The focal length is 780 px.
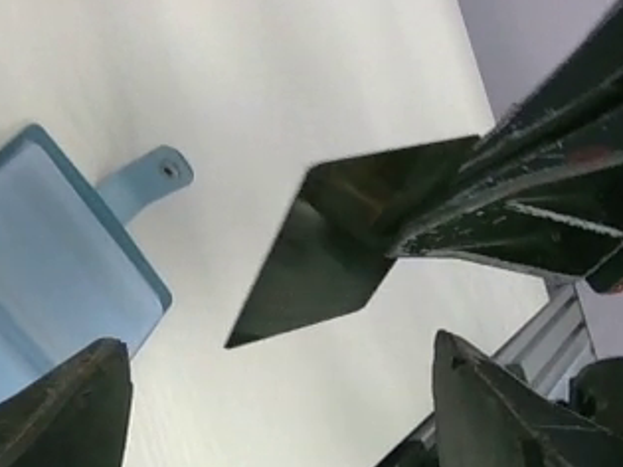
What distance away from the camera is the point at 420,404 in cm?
53.1

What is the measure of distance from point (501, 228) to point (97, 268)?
17.4 cm

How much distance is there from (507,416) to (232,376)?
0.30 metres

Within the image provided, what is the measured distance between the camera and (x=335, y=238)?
218 mm

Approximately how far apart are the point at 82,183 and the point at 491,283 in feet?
1.42

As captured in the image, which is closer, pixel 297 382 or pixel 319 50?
pixel 297 382

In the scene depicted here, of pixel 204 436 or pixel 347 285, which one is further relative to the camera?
pixel 204 436

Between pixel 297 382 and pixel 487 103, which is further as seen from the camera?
pixel 487 103

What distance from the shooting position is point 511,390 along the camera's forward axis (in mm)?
112

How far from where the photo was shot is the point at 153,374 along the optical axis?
346 millimetres

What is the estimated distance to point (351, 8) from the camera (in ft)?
1.91

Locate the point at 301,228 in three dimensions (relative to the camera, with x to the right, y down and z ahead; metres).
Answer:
(-0.003, -0.001, 0.212)

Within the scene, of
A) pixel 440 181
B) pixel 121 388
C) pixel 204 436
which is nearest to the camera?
pixel 121 388

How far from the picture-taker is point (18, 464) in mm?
87

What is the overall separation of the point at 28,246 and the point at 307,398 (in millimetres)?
193

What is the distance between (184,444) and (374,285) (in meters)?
0.16

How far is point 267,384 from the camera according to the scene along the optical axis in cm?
40.8

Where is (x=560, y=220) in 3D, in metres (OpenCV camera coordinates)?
(0.076, -0.004, 0.240)

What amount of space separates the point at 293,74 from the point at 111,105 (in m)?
0.16

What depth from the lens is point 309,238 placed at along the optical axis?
0.21 m

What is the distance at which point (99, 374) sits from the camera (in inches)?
4.87

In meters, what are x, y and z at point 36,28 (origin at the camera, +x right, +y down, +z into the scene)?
(-0.122, -0.091, 0.339)

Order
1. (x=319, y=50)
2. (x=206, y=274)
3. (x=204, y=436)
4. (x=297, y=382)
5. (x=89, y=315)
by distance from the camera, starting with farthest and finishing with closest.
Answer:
(x=319, y=50) → (x=297, y=382) → (x=206, y=274) → (x=204, y=436) → (x=89, y=315)
